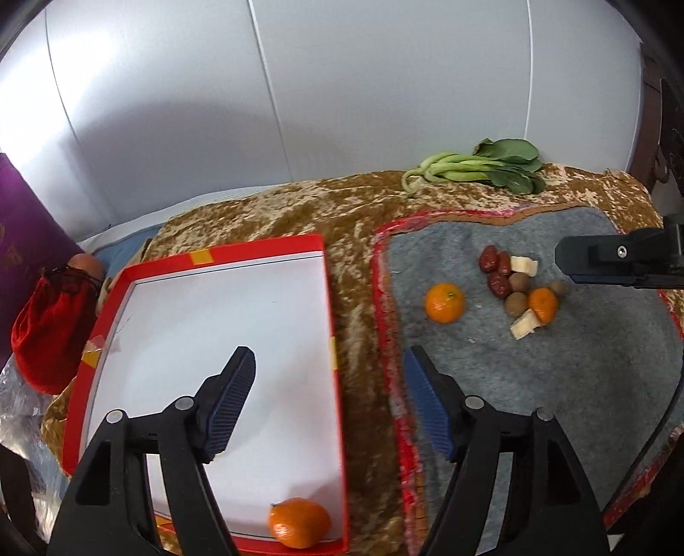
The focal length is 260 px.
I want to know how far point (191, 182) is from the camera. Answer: 37.3 cm
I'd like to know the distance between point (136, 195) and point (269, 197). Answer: 28.2 cm
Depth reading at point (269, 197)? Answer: 35.0 cm
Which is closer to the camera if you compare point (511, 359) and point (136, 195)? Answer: point (511, 359)
